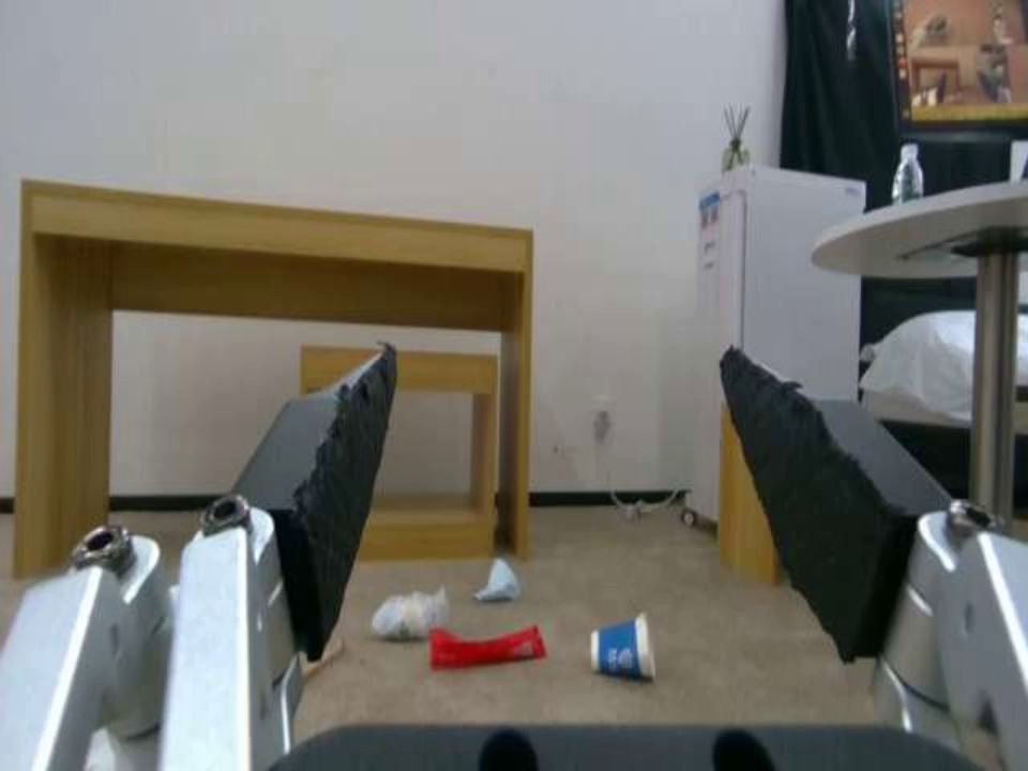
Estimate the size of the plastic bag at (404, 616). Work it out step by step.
Physical span ≈ 15.9 cm
Edges: (372, 622), (448, 610)
Span in pixels = √((448 - 372)² + (622 - 610)²) = 77 px
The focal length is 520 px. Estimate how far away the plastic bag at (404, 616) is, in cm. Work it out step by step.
Distance = focal length × physical span / span in pixels = 520 × 15.9 / 77 = 107.4 cm
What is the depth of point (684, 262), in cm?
240.0
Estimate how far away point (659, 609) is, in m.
1.280
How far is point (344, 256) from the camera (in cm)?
147.5
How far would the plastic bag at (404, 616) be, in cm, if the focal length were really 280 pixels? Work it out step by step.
Distance = focal length × physical span / span in pixels = 280 × 15.9 / 77 = 57.8 cm
